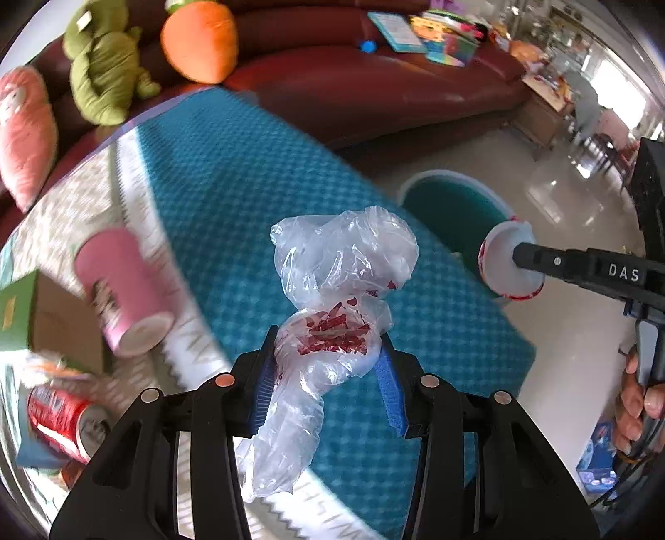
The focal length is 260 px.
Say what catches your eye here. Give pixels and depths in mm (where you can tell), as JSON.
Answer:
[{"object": "table", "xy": [233, 175], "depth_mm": 249}, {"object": "crumpled clear bag", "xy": [333, 291]}, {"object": "red sofa", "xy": [374, 92], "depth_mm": 538}]

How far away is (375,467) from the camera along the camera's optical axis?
5.40 inches

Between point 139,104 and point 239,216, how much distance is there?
0.658 m

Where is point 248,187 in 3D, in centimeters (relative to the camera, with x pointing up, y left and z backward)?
(8.3, 7.7, -24.2)

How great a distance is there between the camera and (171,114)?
0.330m

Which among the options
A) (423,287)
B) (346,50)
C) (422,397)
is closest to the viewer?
(422,397)

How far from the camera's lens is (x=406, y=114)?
1.931 feet

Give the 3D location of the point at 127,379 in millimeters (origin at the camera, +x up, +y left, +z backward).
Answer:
(-90, 164, -151)

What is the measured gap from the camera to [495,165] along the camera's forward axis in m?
1.116

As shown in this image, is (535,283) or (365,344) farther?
(535,283)

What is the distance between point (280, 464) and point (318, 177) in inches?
9.73

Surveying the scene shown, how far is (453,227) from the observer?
453 millimetres

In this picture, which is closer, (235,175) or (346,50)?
(235,175)

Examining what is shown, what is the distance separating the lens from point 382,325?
109mm

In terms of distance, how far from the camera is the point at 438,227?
1.535 ft

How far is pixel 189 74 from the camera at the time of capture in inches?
20.69

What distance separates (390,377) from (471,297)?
162mm

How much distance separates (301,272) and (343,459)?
0.437 feet
